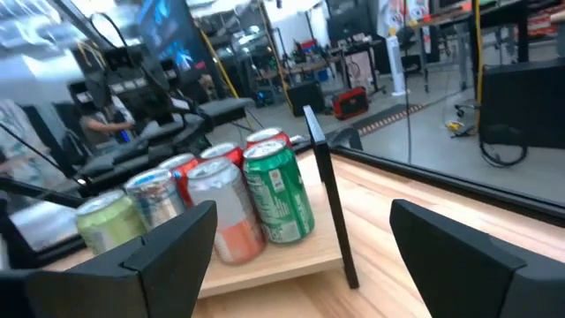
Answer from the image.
Query: If the picture were reflected across its vertical centre line, is the dark red can at (181, 163) then to the left or right of the green can at (271, 171)?
Result: right
Query: In the camera image, is it false that the dark red can at (181, 163) isn't on the green can at (271, 171)'s left?
Result: yes
